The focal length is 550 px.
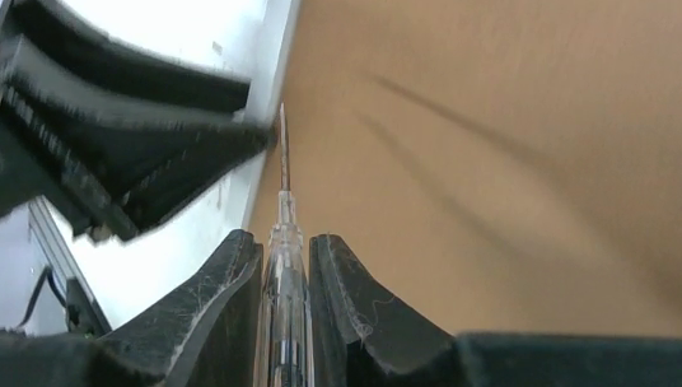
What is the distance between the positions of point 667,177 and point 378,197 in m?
0.10

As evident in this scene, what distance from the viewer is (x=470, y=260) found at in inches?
7.73

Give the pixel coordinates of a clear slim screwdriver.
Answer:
(284, 209)

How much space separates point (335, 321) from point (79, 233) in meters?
0.20

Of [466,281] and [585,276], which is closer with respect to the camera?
[585,276]

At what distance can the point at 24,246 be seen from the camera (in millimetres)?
795

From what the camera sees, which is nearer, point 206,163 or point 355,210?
point 355,210

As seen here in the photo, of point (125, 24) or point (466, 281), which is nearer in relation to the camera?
point (466, 281)

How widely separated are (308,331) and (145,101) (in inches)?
7.32

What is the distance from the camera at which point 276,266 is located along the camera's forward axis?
136 mm

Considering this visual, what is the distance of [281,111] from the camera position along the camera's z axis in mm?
261

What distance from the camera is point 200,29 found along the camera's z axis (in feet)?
1.14

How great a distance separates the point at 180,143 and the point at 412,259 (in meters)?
0.12

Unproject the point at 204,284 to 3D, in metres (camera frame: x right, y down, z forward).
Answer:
(-0.025, 0.017, 0.100)

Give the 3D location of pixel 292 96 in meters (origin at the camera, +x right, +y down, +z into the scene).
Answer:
(-0.023, -0.045, 0.255)

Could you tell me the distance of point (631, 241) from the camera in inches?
6.13

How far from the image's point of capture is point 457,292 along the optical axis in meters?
0.20

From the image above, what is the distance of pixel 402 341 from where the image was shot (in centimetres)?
7.6
